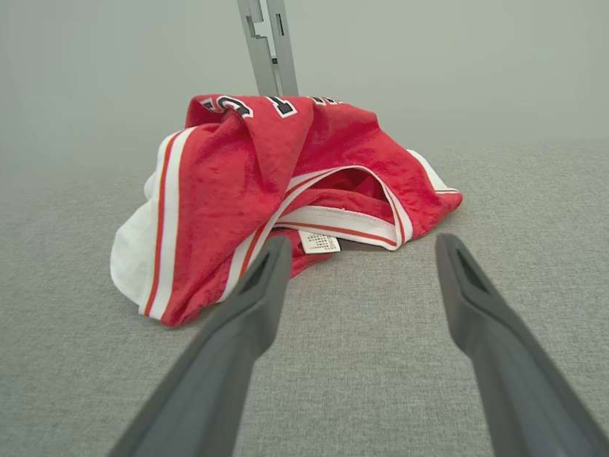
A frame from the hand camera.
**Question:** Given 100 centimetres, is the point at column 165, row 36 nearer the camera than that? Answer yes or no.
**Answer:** Yes

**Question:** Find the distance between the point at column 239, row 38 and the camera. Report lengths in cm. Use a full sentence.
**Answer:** From the viewpoint of this photo, the point at column 239, row 38 is 67.7 centimetres away.

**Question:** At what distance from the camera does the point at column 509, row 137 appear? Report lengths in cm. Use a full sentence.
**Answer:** The point at column 509, row 137 is at a depth of 69.7 centimetres.

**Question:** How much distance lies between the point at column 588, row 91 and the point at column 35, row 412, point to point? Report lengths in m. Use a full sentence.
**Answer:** The point at column 35, row 412 lies at a distance from the point at column 588, row 91 of about 0.876 metres.

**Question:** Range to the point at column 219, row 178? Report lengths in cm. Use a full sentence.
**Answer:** The depth of the point at column 219, row 178 is 22.9 centimetres.

